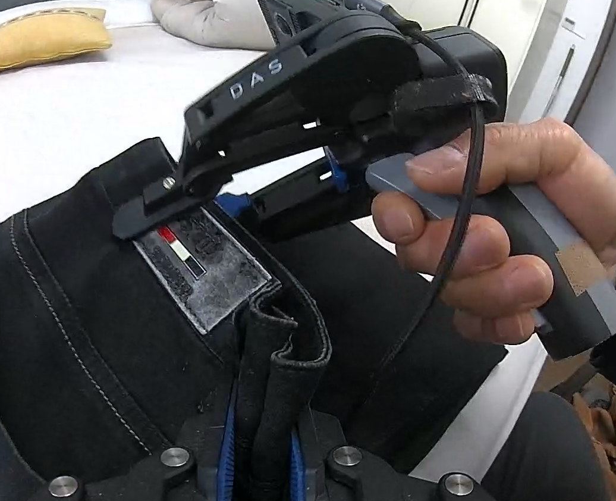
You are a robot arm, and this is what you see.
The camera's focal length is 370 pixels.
Question: Please report how much more distance separates the camera from point (x=522, y=98) than from the white bed at (x=33, y=134).
Answer: 142.5 cm

Question: How far off is point (x=462, y=492) from whoever took this picture?
Answer: 6.2 cm

Question: which one is more distant point (x=446, y=496) or point (x=172, y=131)
Answer: point (x=172, y=131)

Question: How much distance lies between the white bed at (x=33, y=134) and point (x=37, y=53), point to point?
Answer: 45.9 cm

